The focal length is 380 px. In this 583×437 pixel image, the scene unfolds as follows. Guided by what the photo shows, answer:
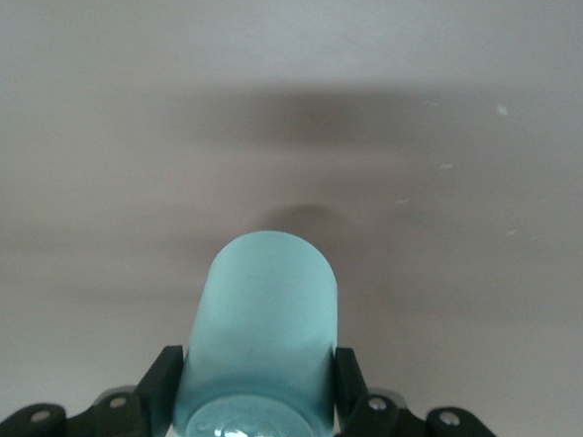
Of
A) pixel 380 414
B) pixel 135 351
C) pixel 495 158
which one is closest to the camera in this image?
pixel 380 414

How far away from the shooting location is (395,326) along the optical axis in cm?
28.8

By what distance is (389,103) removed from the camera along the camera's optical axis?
0.226m

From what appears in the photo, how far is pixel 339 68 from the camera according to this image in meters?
0.221

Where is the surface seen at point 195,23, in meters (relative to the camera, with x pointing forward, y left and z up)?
(0.218, 0.055, 0.111)

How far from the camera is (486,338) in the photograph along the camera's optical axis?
0.285 metres

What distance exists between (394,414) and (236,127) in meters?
0.184

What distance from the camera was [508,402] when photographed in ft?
1.010

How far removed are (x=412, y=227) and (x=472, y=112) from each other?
79mm

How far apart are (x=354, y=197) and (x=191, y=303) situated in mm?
150

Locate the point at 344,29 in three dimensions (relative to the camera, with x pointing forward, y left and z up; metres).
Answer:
(0.212, -0.029, 0.104)

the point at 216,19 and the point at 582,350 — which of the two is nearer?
the point at 216,19

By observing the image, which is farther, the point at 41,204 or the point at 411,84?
the point at 41,204

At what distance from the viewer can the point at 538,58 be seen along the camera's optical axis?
21.0cm

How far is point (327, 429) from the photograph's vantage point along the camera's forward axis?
12.5 centimetres

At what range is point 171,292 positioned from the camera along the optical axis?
0.962 feet

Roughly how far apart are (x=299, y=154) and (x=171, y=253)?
0.393ft

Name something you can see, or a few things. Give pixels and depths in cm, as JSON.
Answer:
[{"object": "mint cup", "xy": [259, 349], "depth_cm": 13.1}]
